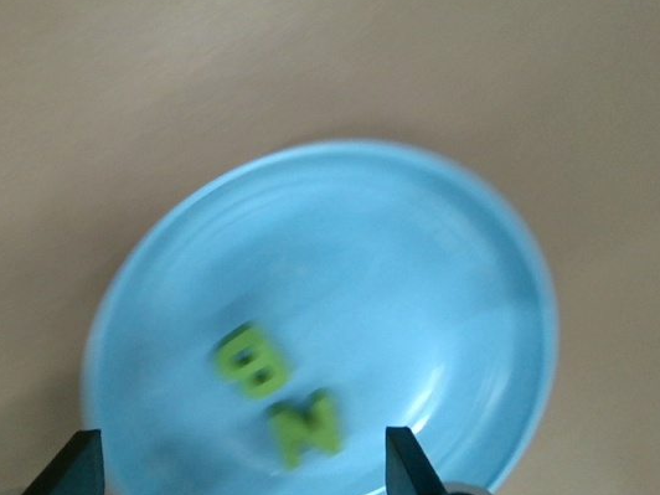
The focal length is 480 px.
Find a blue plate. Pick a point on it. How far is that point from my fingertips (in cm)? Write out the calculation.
Where the fingertips would meet: pixel (244, 437), depth ≈ 16.4 cm
Blue plate: pixel (390, 279), depth ≈ 21.5 cm
Ahead = object depth - fingertip depth = 21.5 - 16.4 = 5.1 cm
Right of the fingertips ≈ 6.2 cm
Down from the fingertips ≈ -5.2 cm
Total distance = sqrt(ahead^2 + right^2 + down^2) = sqrt(5.1^2 + 6.2^2 + (-5.2)^2) = 9.6 cm
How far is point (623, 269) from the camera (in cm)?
23.8
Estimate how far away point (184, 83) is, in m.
0.183
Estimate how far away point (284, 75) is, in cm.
18.9
